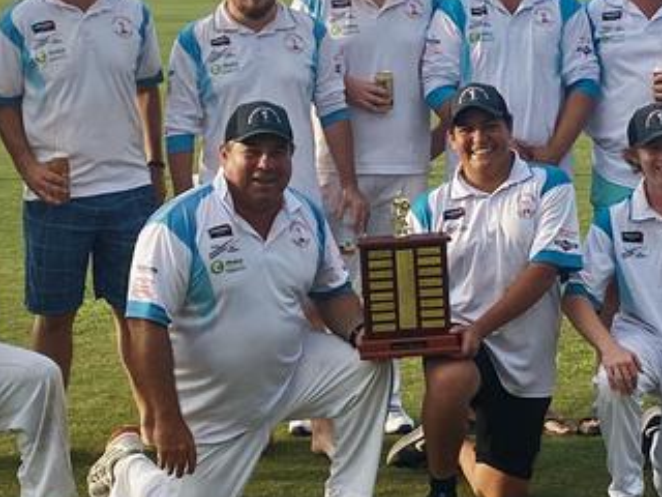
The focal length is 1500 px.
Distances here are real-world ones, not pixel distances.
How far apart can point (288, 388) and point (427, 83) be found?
5.57ft

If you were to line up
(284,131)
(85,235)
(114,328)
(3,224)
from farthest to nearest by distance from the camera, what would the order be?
(3,224), (114,328), (85,235), (284,131)

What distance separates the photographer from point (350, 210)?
665 centimetres

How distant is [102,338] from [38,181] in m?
2.34

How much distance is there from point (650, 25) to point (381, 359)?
2.21m

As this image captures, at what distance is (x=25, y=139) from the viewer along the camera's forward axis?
635cm

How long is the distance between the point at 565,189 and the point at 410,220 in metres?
0.63

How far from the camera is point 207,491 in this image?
17.6 feet

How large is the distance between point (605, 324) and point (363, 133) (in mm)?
1477

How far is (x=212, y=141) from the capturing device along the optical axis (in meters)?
6.40

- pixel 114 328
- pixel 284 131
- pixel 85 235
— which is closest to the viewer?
pixel 284 131

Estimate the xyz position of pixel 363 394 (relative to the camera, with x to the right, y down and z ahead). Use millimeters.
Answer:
(117, 528, 5458)

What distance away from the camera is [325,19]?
669 cm

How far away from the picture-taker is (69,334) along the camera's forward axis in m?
6.60

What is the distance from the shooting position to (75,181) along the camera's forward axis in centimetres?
630

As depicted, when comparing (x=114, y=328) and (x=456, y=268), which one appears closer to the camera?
(x=456, y=268)

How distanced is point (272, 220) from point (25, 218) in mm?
1503

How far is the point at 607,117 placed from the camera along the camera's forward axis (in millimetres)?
6679

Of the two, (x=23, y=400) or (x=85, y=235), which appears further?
(x=85, y=235)

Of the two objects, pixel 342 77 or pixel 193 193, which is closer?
pixel 193 193

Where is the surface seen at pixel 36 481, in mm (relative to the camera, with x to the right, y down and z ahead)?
(-1026, 812, 5376)

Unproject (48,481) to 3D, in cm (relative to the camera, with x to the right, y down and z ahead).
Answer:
(-98, 81, 536)

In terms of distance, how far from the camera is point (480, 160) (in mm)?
5614
